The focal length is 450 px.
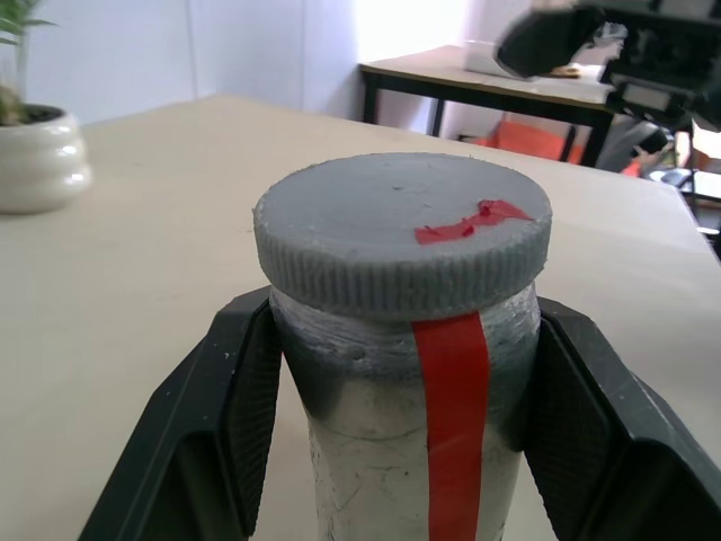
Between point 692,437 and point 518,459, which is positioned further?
point 518,459

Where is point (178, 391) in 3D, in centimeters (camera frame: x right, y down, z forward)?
(-2.7, 1.8, 6.5)

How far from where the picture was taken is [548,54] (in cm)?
21.0

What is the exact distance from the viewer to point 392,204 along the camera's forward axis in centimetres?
7.3

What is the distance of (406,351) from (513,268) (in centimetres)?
1.9

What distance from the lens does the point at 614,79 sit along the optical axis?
20.1 cm

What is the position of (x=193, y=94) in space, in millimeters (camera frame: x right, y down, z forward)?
(-299, -317, 786)

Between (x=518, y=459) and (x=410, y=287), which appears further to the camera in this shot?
(x=518, y=459)

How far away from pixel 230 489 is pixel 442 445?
0.107 ft

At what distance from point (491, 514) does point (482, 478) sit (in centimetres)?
1.3

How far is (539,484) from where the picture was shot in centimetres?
7.6

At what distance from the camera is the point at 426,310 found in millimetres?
60

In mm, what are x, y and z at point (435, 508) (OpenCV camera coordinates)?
(13, 42, 76)

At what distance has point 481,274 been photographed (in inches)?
2.35

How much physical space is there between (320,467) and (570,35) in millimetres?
221

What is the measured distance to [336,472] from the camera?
0.267 ft

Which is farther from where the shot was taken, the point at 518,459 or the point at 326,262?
the point at 518,459

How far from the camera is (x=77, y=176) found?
1.279 ft

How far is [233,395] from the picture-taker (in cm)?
6.4

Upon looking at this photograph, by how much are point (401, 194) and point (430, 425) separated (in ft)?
0.127
